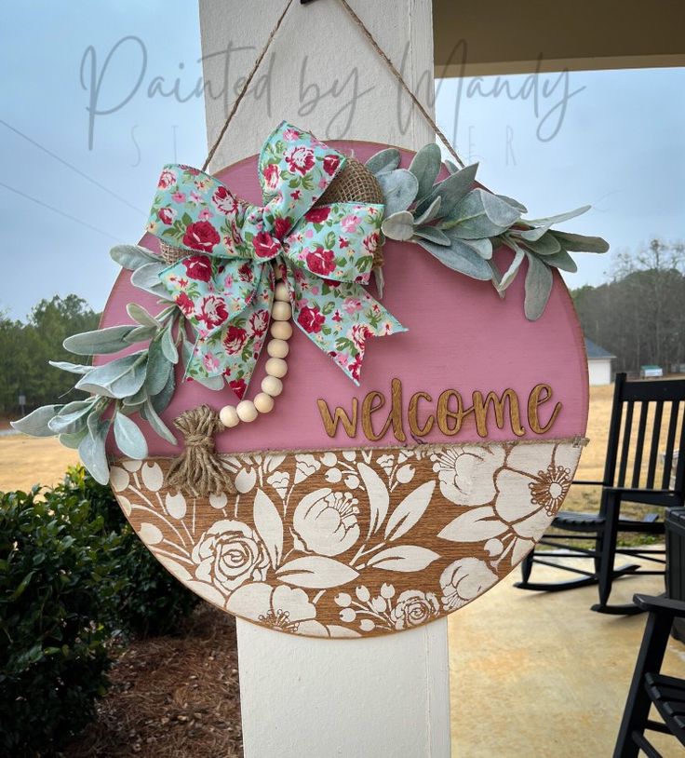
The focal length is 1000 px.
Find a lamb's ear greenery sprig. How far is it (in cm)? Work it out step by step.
Pixel: (120, 375)
Opposite edges: (81, 459), (163, 263)
Apparent size = sqrt((163 - 81)^2 + (459 - 263)^2) = 212 px
Physical size ≈ 19.8 cm
Distance from the camera = focal length * physical size / apparent size = 1000 * 19.8 / 212 = 93.4 cm
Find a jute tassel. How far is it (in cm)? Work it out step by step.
Pixel: (199, 455)
Opposite edges: (197, 406), (202, 496)
Apparent size = sqrt((202 - 197)^2 + (496 - 406)^2) = 90 px
Physical size ≈ 8.6 cm
Distance from the camera = focal length * physical size / apparent size = 1000 * 8.6 / 90 = 95.6 cm
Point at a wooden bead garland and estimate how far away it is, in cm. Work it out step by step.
Pixel: (273, 365)
Opposite edges: (245, 423), (286, 287)
Apparent size = sqrt((286 - 245)^2 + (423 - 287)^2) = 142 px
Physical size ≈ 13.4 cm
Distance from the camera = focal length * physical size / apparent size = 1000 * 13.4 / 142 = 94.4 cm
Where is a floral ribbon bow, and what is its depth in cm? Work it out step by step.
Pixel: (265, 239)
Opposite edges: (163, 170), (379, 336)
Apparent size = sqrt((379 - 163)^2 + (336 - 170)^2) = 272 px
Physical size ≈ 24.4 cm
Distance from the camera = focal length * physical size / apparent size = 1000 * 24.4 / 272 = 89.7 cm
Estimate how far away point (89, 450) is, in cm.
93.1
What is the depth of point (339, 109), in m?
1.001
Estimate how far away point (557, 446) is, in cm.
96.4
